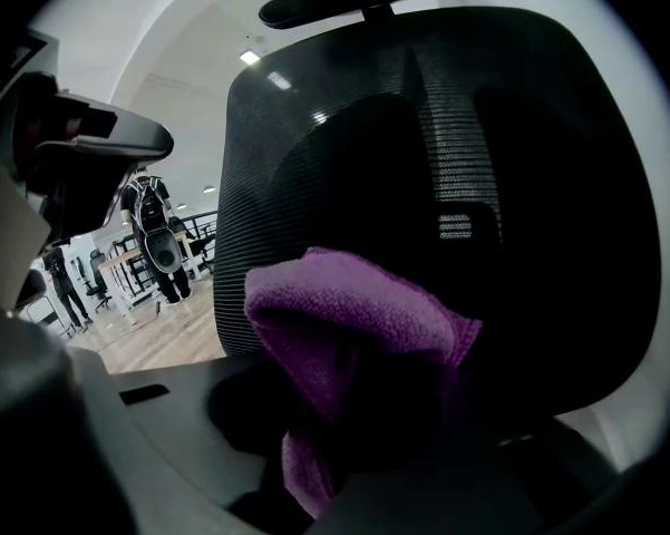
Input: For the surface at (242, 151) and the surface at (280, 334), whose distance to the camera is larger?
Output: surface at (242, 151)
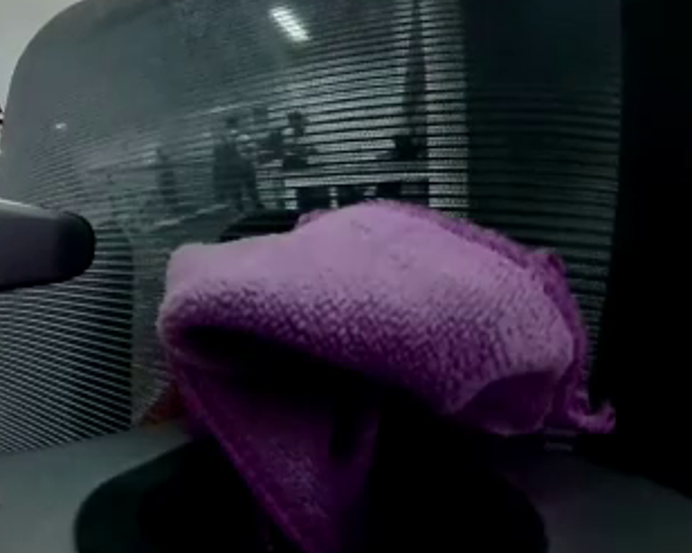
Input: For the purple cloth near (385, 309) and the surface at (12, 304), whose distance to the camera is larger?
Output: surface at (12, 304)
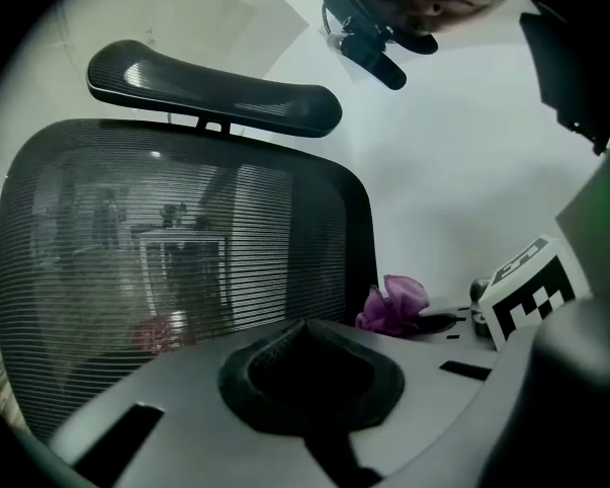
Input: For the surface at (442, 204) and the surface at (299, 322), whose distance to the camera is larger?
Output: surface at (442, 204)
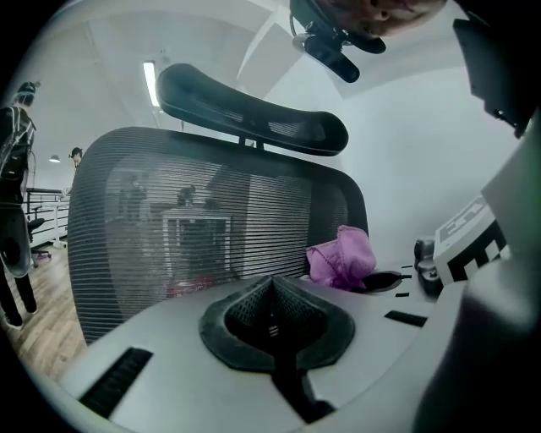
Input: For the surface at (247, 310) and the surface at (336, 128), whose distance to the camera is larger?
Output: surface at (336, 128)
